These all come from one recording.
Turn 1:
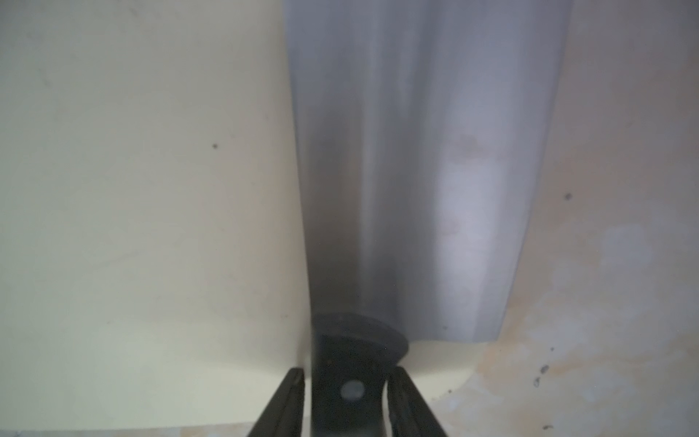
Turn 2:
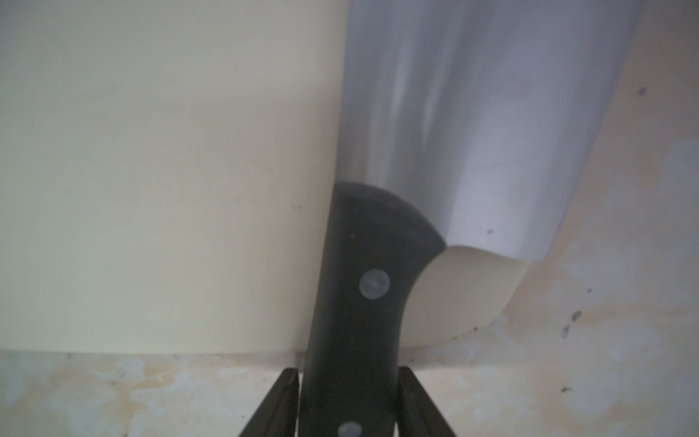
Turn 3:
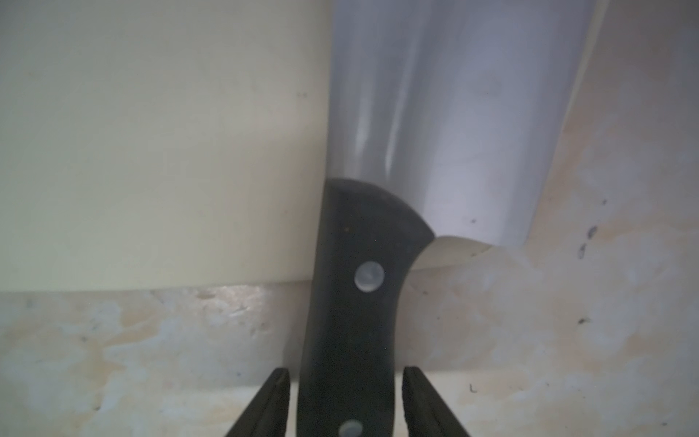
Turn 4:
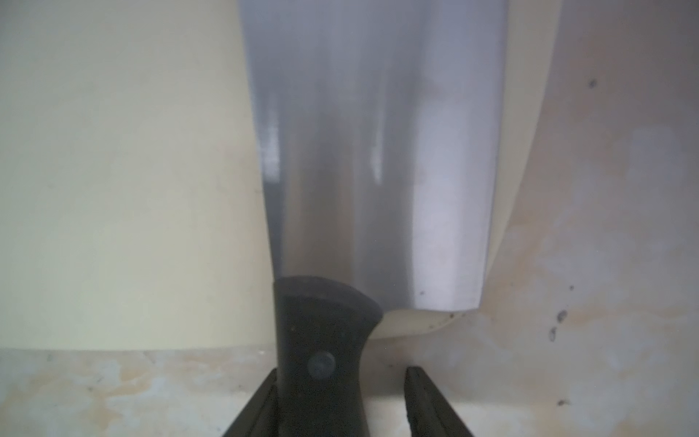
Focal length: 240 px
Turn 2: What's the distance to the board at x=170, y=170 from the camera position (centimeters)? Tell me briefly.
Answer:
6.7 centimetres or so.
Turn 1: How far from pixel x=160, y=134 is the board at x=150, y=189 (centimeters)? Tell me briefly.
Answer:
I get 1.6 centimetres.
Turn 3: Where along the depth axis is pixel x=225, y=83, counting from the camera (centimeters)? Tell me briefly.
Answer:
Roughly 6.2 centimetres from the viewpoint.
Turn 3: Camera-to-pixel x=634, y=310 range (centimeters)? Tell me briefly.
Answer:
Roughly 9.9 centimetres.
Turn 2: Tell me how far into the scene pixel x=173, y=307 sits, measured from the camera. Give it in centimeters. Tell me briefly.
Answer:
The depth is 8.3 centimetres.
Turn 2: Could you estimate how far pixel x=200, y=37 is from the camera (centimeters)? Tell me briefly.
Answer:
5.7 centimetres.
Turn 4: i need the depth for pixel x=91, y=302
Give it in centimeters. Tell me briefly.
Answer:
Pixel x=91, y=302 sits about 8.4 centimetres away.
